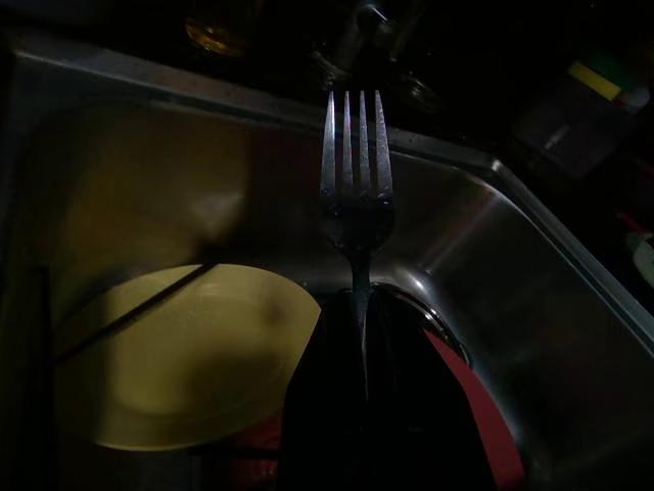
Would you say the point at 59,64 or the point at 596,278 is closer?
the point at 59,64

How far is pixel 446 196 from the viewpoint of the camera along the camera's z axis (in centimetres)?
47.7

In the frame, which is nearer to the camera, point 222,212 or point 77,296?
point 77,296

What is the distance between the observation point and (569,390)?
426mm

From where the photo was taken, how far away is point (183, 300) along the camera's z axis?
1.147 ft

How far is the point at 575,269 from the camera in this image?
1.433ft

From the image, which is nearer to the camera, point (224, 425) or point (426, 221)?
point (224, 425)

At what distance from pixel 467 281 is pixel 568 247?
117 millimetres

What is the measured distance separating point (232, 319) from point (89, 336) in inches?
4.20

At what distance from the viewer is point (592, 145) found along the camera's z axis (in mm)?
563

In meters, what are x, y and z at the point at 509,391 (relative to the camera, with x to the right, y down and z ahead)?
(0.213, 0.179, 0.470)

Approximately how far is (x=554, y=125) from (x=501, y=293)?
25.7cm

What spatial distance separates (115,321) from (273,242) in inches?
6.63

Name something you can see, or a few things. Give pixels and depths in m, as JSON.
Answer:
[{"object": "fork", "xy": [356, 173], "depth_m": 0.128}]

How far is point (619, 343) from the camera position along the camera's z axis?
0.399 m

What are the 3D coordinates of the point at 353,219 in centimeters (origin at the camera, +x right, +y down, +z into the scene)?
(0.8, -0.5, 11.7)

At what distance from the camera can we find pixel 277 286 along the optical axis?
1.240 ft

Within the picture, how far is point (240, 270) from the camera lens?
1.257 ft
